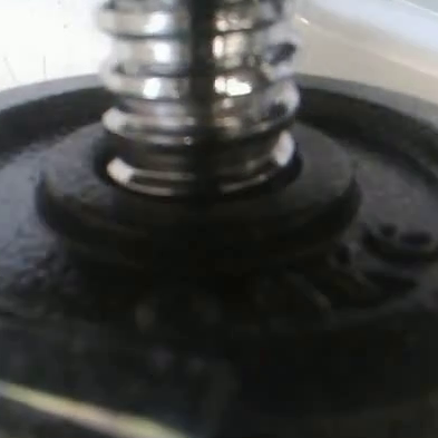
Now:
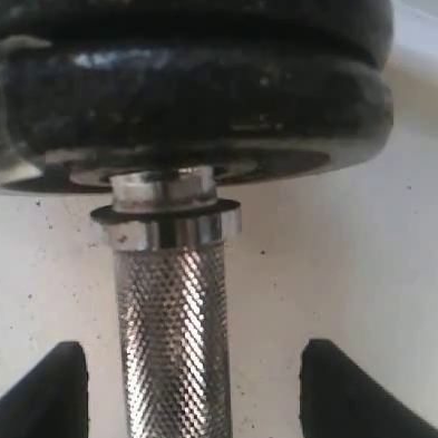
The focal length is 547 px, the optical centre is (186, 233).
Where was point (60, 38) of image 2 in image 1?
moved
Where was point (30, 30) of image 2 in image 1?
moved
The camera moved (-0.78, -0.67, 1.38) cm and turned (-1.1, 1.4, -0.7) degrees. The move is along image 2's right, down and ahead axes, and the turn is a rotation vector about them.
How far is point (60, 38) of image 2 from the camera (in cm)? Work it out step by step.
Same point in image 1: it moved, so can't triangulate
Depth by eye ≈ 7.0 cm
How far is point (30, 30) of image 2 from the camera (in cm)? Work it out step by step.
Same point in image 1: it moved, so can't triangulate
Depth by eye ≈ 7.0 cm
